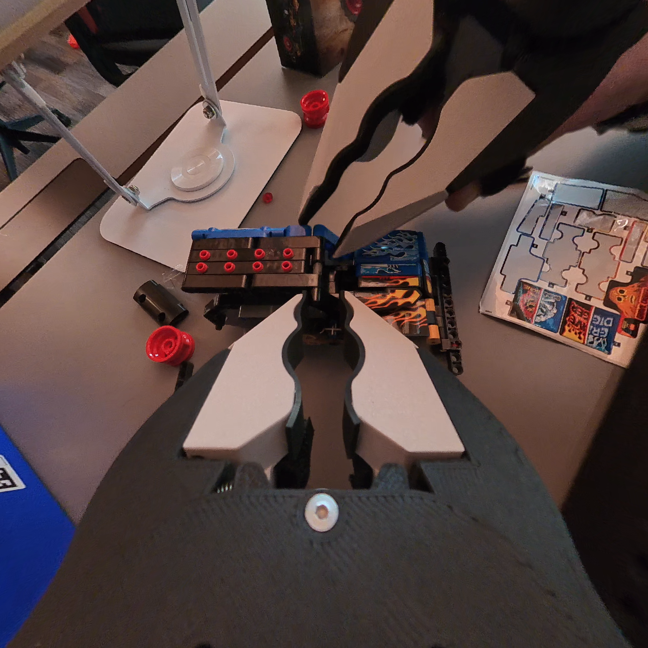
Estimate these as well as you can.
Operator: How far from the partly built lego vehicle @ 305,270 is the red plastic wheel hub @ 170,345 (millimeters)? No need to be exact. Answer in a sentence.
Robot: A straight line from the red plastic wheel hub @ 170,345 to the partly built lego vehicle @ 305,270 would be 153 mm long.
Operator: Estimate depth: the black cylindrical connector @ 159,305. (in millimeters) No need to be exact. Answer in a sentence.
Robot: The z-distance from the camera to the black cylindrical connector @ 159,305 is 245 mm.
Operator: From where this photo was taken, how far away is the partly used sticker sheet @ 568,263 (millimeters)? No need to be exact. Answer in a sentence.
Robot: Along the camera's viewing axis, the partly used sticker sheet @ 568,263 is 205 mm out.
